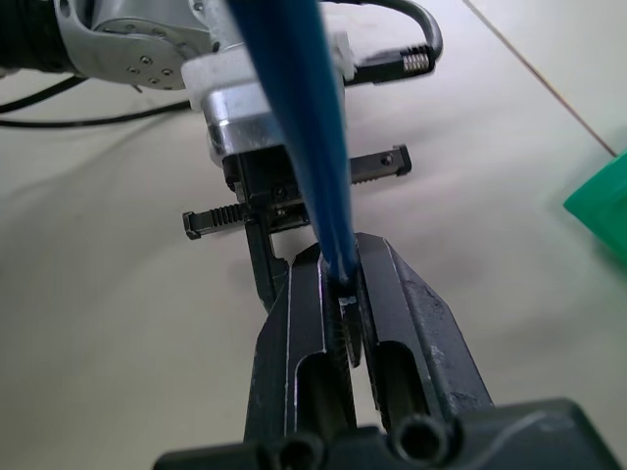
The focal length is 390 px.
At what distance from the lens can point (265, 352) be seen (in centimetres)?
6.7

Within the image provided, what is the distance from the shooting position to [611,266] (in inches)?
8.34

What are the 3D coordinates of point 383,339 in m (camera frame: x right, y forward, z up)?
(0.012, 0.063, -0.017)

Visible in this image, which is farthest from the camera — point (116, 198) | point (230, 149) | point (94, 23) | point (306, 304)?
point (116, 198)

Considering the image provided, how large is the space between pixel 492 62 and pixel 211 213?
255 mm

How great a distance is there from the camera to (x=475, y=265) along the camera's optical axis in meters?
0.210

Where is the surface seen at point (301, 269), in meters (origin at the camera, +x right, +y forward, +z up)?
(-0.001, 0.082, -0.007)

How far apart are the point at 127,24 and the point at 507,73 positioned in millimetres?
264

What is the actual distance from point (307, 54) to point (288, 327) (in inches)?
1.75

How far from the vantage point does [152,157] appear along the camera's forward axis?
0.256m

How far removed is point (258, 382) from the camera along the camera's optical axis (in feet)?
0.209

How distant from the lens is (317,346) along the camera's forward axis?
0.212 feet

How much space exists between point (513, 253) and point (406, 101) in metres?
0.129

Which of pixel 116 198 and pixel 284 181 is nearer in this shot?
pixel 284 181

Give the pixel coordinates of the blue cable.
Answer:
(313,147)

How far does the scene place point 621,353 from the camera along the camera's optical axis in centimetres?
18.9

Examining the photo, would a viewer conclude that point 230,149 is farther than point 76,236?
No

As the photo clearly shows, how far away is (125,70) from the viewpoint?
197mm
